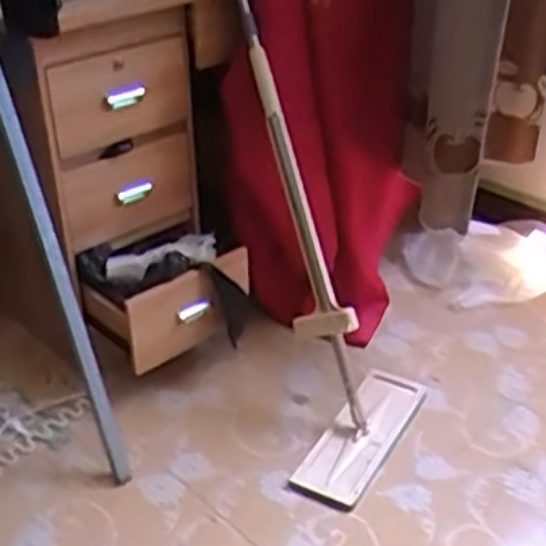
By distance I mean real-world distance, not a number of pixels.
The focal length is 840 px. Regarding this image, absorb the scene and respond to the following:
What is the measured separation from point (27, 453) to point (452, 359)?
2.657ft

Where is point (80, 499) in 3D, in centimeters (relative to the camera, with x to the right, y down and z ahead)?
(-31.6, 37.1, 138.6)

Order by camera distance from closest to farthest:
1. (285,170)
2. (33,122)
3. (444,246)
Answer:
(33,122)
(285,170)
(444,246)

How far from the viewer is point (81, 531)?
133.6cm

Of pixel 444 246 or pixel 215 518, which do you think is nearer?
pixel 215 518

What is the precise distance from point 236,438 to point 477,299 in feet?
2.020

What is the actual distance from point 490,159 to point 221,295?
69.3 centimetres

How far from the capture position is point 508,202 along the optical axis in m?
1.895

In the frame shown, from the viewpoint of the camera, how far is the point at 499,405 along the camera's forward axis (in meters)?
1.517

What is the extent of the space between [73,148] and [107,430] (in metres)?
0.477

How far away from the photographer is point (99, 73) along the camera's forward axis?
1.364 metres

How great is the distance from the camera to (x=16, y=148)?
4.192 ft

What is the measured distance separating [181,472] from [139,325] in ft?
0.855

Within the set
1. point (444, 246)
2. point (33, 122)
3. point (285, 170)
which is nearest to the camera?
point (33, 122)

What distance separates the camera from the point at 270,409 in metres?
1.554

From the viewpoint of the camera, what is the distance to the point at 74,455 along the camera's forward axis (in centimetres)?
145.7

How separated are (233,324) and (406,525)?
475 mm

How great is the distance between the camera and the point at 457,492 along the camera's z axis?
4.518 ft

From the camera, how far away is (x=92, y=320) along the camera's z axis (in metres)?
1.518

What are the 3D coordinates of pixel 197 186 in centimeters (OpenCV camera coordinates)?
(-14.2, -16.2, 157.3)

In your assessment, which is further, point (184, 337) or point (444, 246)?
point (444, 246)

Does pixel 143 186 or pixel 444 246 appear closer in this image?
pixel 143 186

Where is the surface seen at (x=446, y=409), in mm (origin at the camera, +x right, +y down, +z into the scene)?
(310, 243, 1500)
